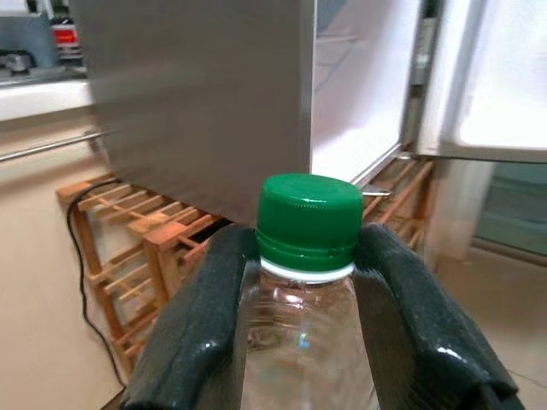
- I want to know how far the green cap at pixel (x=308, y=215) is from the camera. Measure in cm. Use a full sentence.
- The green cap at pixel (x=308, y=215) sits 8.0 centimeters from the camera.
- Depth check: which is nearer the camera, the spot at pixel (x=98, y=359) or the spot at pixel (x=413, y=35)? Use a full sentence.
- Of the spot at pixel (x=98, y=359) and the spot at pixel (x=413, y=35), the shallower in depth is the spot at pixel (x=413, y=35).
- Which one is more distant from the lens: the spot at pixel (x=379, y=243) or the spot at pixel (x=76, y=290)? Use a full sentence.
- Comparing the spot at pixel (x=379, y=243) with the spot at pixel (x=76, y=290), the object at greater depth is the spot at pixel (x=76, y=290).
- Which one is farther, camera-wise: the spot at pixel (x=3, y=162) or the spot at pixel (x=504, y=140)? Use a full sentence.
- Of the spot at pixel (x=3, y=162) and the spot at pixel (x=504, y=140), the one sitting further away is the spot at pixel (x=504, y=140).
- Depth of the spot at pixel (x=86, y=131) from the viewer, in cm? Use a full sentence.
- The distance from the camera to the spot at pixel (x=86, y=131) is 58.7 centimeters.
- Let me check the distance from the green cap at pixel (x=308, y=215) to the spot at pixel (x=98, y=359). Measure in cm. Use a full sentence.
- The spot at pixel (x=98, y=359) lies at a distance from the green cap at pixel (x=308, y=215) of about 80.7 centimeters.
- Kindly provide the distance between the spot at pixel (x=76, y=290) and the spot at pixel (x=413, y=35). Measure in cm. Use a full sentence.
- The distance of the spot at pixel (x=76, y=290) from the spot at pixel (x=413, y=35) is about 74.5 centimeters.
